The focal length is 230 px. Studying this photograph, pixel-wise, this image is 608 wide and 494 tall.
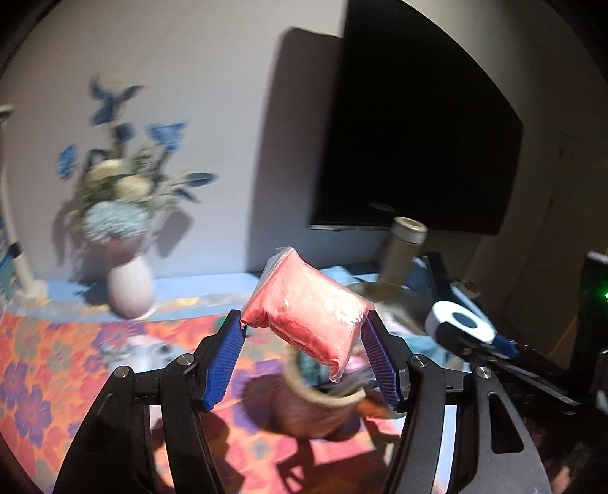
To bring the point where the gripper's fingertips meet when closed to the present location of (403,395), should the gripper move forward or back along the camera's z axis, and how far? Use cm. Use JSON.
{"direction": "back", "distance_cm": 7.0}

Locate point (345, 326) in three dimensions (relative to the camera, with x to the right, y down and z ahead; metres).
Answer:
(0.021, 0.035, 0.105)

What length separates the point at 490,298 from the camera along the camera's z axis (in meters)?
1.579

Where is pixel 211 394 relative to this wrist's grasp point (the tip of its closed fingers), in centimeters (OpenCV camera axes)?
(-2.9, 1.1, -6.8)

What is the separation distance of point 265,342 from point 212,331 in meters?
0.090

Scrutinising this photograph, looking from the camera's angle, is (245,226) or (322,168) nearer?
(322,168)

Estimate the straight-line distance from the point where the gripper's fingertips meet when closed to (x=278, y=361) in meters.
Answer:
0.247

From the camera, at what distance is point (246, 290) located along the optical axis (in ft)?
1.598

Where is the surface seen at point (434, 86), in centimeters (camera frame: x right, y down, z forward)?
(29.3, -37.0, 35.3)

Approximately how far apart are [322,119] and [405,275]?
1.241ft

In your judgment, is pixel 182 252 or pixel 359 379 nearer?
pixel 359 379

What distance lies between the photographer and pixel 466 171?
0.511 metres

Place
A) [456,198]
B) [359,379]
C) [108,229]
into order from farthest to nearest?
[456,198] → [108,229] → [359,379]

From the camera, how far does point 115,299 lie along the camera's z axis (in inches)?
11.76

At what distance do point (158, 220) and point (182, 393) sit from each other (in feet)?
1.468

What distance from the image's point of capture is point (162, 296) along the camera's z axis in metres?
0.413

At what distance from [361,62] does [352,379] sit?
1.492 feet

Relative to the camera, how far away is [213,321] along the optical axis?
1.240 feet

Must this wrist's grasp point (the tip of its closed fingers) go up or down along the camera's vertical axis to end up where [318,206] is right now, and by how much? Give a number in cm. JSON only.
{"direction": "up", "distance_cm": 11.9}

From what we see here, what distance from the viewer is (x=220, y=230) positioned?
0.471m

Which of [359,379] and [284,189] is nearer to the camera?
[359,379]

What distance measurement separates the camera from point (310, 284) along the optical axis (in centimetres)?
11.5

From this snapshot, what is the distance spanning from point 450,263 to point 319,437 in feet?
3.189

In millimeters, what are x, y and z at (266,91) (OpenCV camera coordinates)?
(-66, -304, 356)

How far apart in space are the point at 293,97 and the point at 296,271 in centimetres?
40.7

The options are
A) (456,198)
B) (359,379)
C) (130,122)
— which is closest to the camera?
(359,379)

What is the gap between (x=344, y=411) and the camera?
18.9 cm
